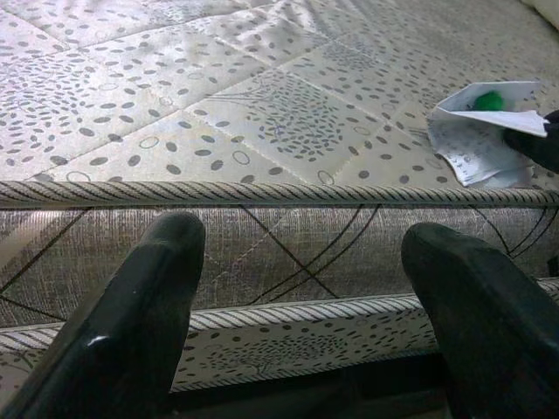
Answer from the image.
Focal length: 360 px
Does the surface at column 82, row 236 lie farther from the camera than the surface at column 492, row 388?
Yep.
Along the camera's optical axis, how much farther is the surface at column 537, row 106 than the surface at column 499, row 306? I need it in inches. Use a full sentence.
Seen from the camera, the surface at column 537, row 106 lies further off than the surface at column 499, row 306 by about 12 inches.
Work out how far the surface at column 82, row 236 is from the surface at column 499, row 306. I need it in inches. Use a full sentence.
The real-world distance between the surface at column 82, row 236 and the surface at column 499, row 306 is approximately 6 inches.
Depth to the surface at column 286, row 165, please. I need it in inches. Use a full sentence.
The distance between the camera and the surface at column 286, row 165 comes out to 8 inches.
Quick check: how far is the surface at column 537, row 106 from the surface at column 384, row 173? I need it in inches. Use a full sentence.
The surface at column 537, row 106 and the surface at column 384, row 173 sit about 10 inches from each other.
